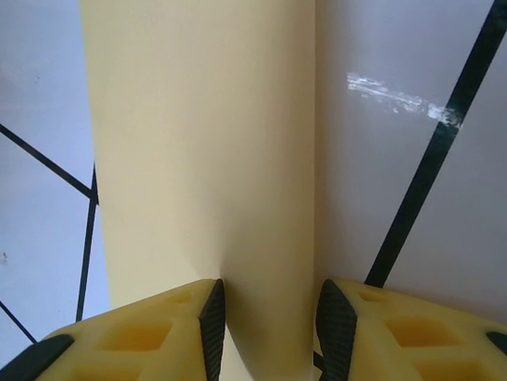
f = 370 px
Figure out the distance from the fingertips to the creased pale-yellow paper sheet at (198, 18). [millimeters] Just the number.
73

